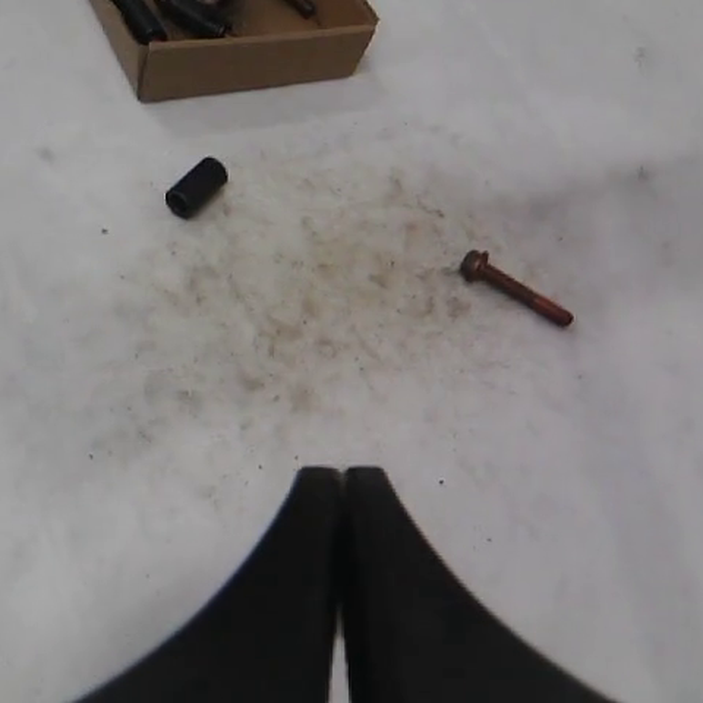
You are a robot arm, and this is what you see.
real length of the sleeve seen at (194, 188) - 4.0 centimetres
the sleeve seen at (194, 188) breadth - 1.8 centimetres
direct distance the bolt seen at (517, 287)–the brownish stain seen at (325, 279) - 11.7 centimetres
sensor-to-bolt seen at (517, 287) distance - 42.8 centimetres
